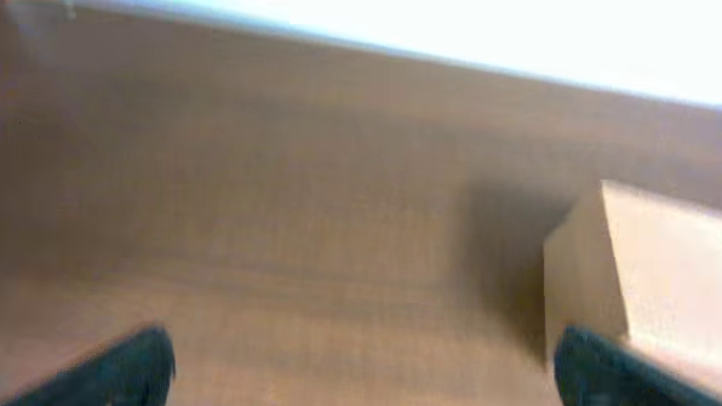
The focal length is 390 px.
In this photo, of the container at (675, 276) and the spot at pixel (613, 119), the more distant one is the spot at pixel (613, 119).
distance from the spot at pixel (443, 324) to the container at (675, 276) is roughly 17.5 centimeters
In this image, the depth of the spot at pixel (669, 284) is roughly 27.0 centimeters.
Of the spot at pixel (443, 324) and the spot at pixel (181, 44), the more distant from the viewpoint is the spot at pixel (181, 44).
